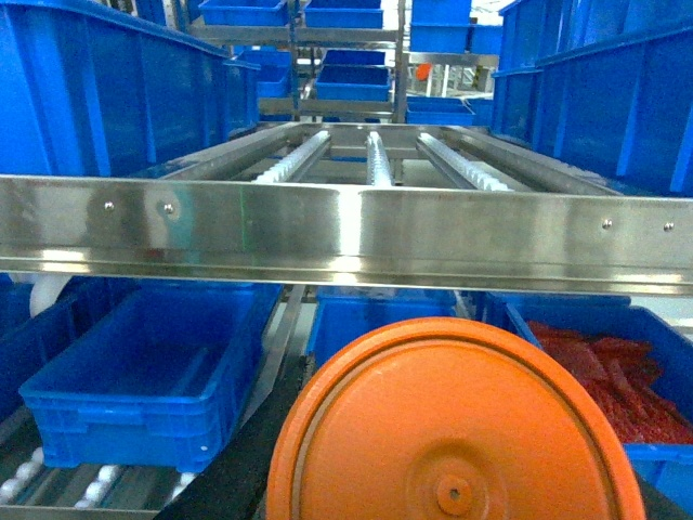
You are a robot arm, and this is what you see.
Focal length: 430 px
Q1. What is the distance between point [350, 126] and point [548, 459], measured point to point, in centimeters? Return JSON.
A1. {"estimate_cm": 128.7}

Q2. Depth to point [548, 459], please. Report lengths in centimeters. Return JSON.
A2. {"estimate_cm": 6.6}

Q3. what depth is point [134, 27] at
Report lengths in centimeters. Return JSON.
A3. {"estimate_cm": 45.7}

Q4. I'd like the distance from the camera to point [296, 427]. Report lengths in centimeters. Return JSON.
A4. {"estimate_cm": 6.7}

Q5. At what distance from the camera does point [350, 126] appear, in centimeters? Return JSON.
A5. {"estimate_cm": 127.1}

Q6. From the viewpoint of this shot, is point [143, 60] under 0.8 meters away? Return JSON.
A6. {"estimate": true}

